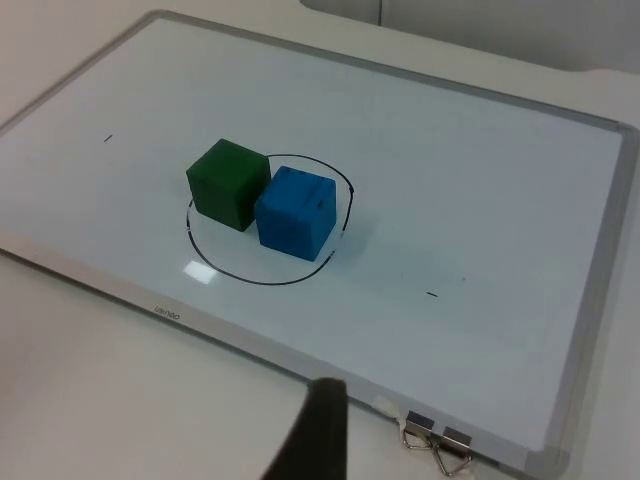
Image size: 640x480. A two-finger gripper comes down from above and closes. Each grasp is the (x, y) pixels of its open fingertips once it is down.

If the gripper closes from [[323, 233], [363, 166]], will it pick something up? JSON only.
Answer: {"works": false, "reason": "finger_hits_object"}

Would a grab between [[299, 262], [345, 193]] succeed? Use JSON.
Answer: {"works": true}

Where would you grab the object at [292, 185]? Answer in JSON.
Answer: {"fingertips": [[247, 215], [338, 237]]}

